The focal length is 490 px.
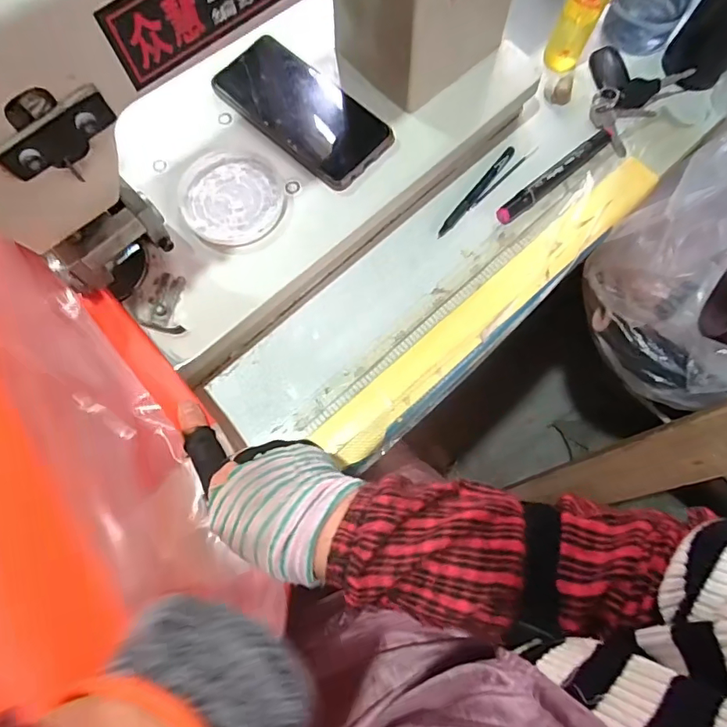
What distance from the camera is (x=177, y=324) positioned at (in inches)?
16.04

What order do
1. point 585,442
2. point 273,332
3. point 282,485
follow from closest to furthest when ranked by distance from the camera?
point 282,485 → point 273,332 → point 585,442

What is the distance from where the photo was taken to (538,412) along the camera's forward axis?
1215 millimetres

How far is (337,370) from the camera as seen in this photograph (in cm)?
45.2

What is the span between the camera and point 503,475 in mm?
1174

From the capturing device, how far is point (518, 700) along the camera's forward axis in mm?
220

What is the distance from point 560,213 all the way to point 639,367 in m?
0.22

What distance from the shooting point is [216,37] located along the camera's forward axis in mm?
271

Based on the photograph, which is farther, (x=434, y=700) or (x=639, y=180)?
(x=639, y=180)

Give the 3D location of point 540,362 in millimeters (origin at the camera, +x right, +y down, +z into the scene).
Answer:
(444, -3, 1231)

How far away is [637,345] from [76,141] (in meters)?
0.58

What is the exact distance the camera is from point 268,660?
209 millimetres

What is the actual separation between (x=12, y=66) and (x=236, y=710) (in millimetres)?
285

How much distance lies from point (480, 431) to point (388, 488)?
3.085ft

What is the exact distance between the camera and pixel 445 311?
0.47 m

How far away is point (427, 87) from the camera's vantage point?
443 mm

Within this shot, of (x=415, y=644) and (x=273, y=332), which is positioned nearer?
(x=415, y=644)

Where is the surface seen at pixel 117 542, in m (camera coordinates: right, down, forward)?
(-0.131, 0.095, 0.261)

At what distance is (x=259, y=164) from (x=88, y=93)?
0.21 meters

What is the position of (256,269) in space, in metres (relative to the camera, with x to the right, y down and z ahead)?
(-0.093, -0.081, 0.423)

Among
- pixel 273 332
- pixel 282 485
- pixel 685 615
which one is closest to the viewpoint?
pixel 685 615

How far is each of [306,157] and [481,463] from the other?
0.91 metres

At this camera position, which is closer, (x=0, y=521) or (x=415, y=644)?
(x=0, y=521)
